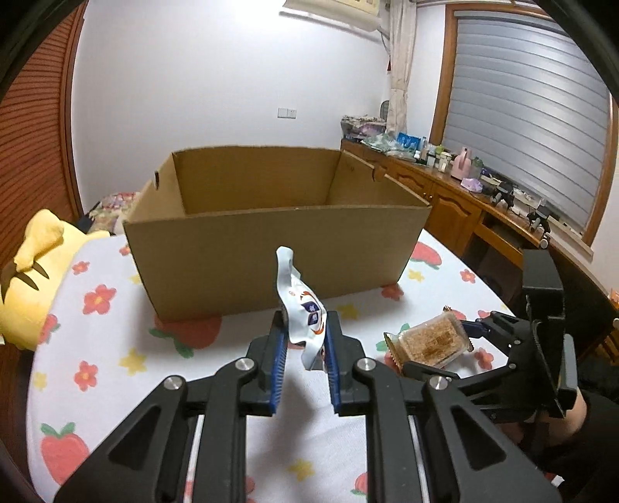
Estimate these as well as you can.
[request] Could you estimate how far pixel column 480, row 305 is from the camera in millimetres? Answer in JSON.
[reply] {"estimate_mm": 292}
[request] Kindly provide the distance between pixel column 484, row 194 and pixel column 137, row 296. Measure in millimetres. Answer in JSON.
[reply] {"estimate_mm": 1724}
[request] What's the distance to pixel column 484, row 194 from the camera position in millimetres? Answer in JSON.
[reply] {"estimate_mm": 1186}
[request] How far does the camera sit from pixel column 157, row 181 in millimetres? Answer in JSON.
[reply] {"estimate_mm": 221}
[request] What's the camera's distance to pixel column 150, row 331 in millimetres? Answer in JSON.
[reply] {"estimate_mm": 199}
